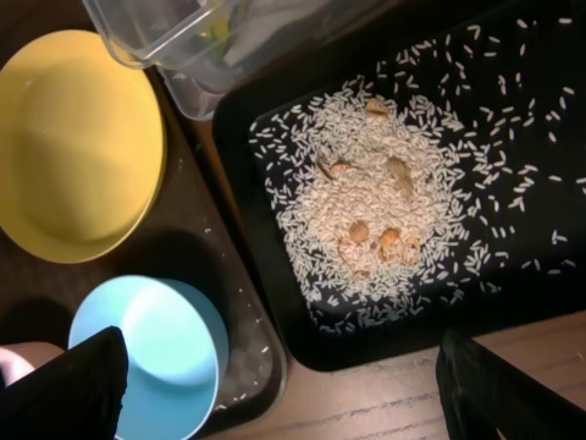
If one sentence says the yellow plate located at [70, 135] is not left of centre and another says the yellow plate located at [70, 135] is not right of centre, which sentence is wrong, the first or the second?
the first
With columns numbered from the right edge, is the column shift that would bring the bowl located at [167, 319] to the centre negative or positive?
negative
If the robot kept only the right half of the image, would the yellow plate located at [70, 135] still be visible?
no
